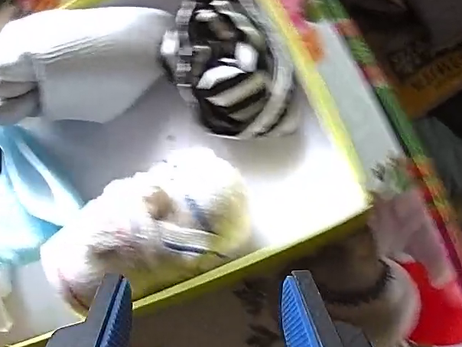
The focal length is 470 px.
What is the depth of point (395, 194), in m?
0.174
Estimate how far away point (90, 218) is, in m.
0.169
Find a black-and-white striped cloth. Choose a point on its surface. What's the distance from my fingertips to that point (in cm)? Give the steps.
Where the fingertips would meet: at (207, 293), depth ~ 12.9 cm
Black-and-white striped cloth: at (227, 59), depth ~ 19.5 cm
Forward = object depth - fingertip depth = 19.5 - 12.9 = 6.6 cm
Right of the fingertips ~ 0.9 cm
Down from the fingertips ~ -8.0 cm
Total distance = sqrt(forward**2 + right**2 + down**2) = sqrt(6.6**2 + 0.9**2 + (-8.0)**2) = 10.4 cm
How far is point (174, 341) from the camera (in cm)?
19.0
